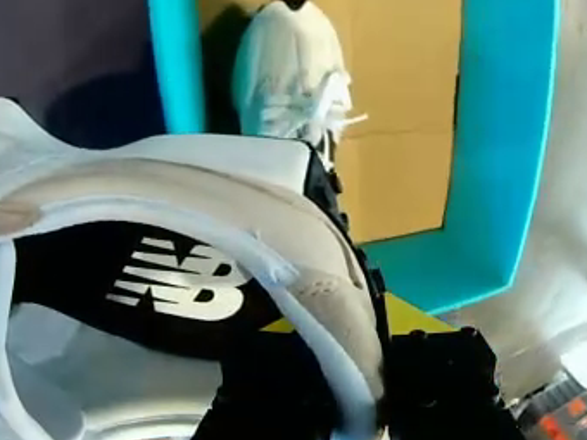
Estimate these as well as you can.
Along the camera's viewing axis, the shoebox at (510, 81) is 273mm out.
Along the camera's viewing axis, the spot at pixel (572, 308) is 2204mm out.
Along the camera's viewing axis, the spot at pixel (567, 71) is 1163mm out.
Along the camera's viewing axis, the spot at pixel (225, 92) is 343mm out.
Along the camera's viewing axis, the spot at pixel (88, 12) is 283mm out.
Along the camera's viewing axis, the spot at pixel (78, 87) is 322mm out.
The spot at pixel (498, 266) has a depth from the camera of 362mm.
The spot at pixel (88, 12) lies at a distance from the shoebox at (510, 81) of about 423mm.
